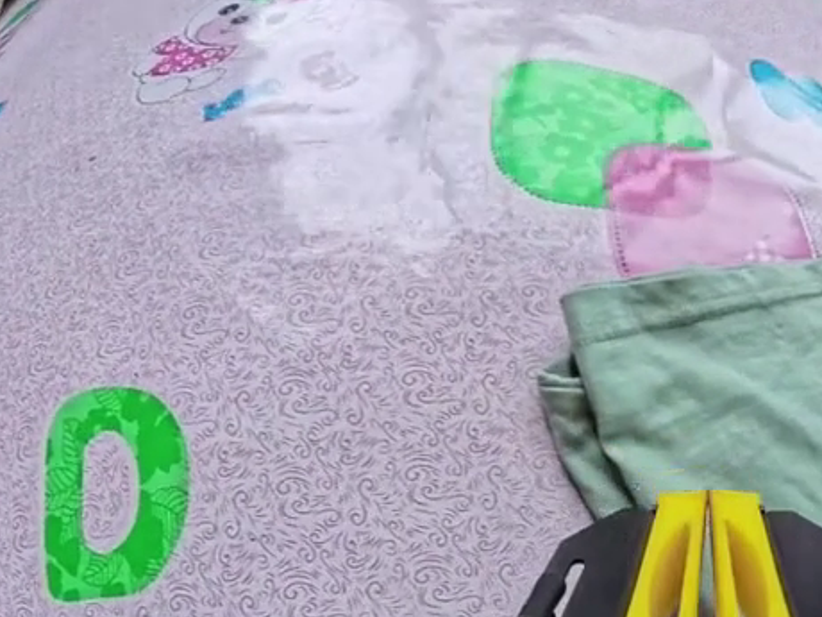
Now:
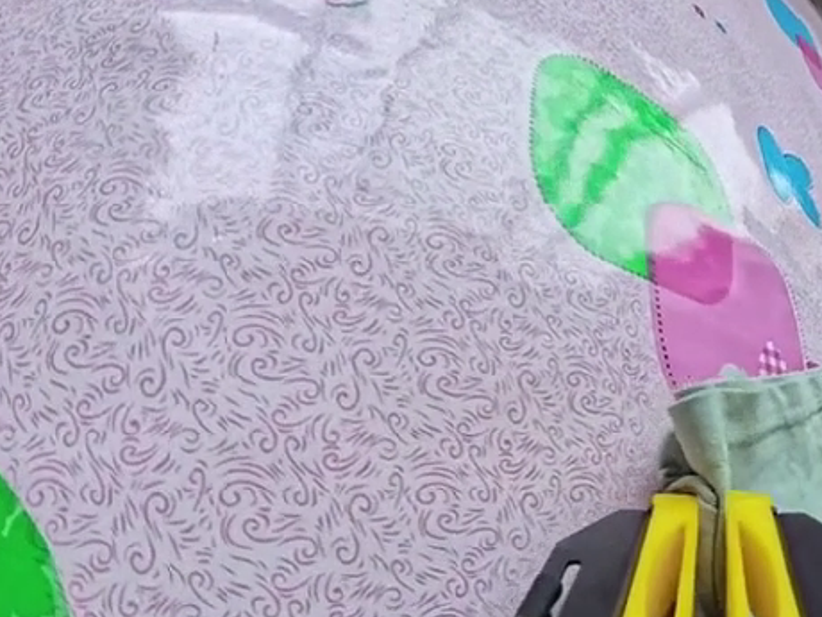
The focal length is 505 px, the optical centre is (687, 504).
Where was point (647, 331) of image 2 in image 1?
[603, 247]
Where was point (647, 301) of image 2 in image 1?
[604, 225]
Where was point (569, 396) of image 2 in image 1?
[523, 303]
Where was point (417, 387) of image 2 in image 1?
[401, 315]
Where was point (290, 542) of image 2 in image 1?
[316, 417]
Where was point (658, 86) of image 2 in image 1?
[622, 57]
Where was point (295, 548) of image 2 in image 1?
[319, 420]
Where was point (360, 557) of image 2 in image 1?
[360, 424]
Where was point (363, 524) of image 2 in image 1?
[363, 404]
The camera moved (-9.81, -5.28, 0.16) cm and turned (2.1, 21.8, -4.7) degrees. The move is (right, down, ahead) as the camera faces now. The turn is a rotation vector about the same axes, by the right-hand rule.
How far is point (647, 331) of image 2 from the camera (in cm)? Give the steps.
Match in image 1: (603, 247)
Lens distortion: too large to triangulate
Depth ≈ 20.5 cm
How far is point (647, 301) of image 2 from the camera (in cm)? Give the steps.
Match in image 1: (604, 225)
Lens distortion: too large to triangulate
Depth ≈ 20.8 cm
